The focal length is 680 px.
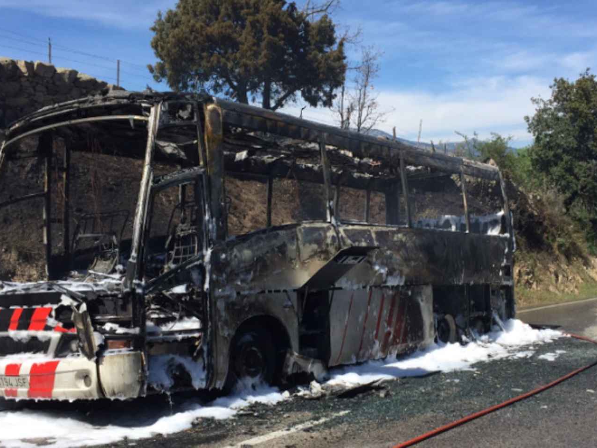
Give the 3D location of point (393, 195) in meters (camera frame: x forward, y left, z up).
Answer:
(9.58, -1.35, 0.41)

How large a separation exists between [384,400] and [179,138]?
328 cm

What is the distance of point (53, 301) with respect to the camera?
19.1ft

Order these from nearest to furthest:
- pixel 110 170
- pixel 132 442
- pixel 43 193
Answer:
pixel 132 442 < pixel 43 193 < pixel 110 170

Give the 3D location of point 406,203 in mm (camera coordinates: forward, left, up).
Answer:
(9459, -1504, 284)

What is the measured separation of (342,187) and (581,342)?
4838mm

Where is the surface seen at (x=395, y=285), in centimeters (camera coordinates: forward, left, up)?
(880, -127, -80)

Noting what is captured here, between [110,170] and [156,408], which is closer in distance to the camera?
[156,408]

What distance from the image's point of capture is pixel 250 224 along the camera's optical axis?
7436mm

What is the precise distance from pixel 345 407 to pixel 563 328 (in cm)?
752

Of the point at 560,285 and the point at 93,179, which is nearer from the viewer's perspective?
the point at 93,179

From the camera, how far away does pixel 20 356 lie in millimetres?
5961

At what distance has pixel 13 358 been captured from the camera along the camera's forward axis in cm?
598

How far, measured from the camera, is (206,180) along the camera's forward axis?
6375 millimetres

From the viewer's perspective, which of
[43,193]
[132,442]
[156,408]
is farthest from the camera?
[43,193]

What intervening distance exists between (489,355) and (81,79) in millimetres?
11186

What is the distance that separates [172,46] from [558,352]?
67.4 ft

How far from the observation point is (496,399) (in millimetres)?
6636

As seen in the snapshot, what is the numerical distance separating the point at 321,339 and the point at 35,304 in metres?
3.11

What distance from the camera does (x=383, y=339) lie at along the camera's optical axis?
8.56m

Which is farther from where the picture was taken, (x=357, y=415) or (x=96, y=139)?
(x=96, y=139)

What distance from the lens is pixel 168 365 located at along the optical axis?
594 centimetres

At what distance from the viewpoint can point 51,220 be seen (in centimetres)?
769
